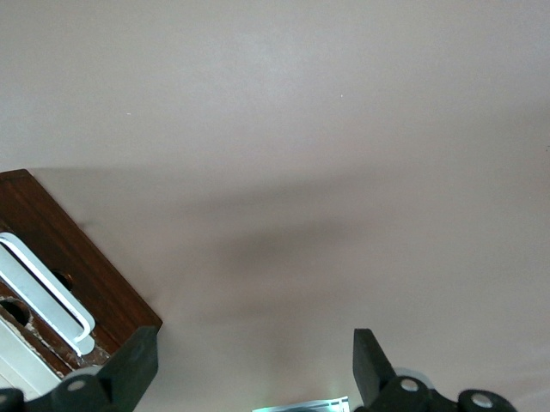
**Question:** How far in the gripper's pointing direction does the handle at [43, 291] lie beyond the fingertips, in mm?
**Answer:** Close to 258 millimetres.

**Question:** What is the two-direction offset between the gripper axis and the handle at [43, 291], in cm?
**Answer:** It's 29.2 centimetres left and 9.7 centimetres down.

